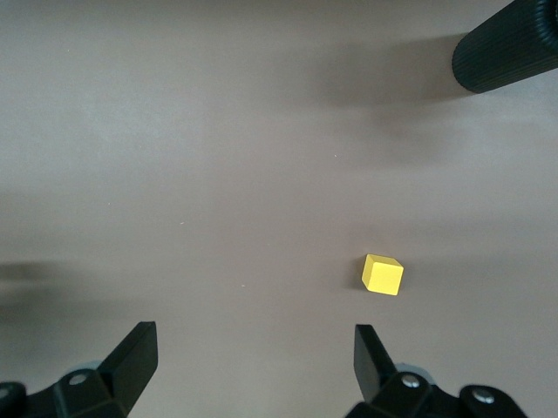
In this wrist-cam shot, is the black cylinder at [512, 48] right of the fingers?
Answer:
Yes
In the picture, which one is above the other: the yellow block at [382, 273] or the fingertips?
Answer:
The yellow block at [382, 273]
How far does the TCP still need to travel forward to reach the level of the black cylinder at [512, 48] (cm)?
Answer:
25.4
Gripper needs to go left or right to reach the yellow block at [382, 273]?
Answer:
right
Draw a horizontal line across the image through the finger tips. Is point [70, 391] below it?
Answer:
Yes
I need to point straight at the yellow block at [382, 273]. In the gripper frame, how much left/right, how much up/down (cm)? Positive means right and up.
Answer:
[17.5, -8.4]
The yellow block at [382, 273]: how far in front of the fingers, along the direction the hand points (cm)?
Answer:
36.3
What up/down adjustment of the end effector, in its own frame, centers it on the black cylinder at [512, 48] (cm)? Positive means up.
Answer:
22.2
